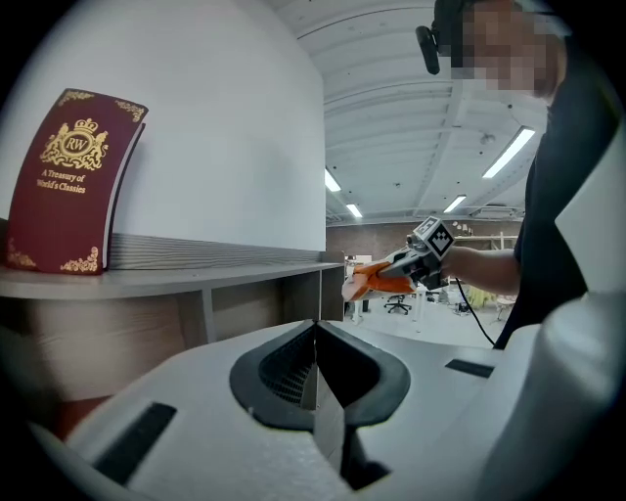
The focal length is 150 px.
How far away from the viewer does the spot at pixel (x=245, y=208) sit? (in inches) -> ~13.6 in
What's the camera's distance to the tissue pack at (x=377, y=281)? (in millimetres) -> ~325 mm
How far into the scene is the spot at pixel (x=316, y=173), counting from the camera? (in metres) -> ~0.714 m
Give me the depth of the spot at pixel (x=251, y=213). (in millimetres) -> ~364 mm
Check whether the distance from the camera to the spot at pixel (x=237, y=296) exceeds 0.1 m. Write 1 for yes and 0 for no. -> 1
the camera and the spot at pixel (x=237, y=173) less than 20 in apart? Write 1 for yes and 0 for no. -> 1
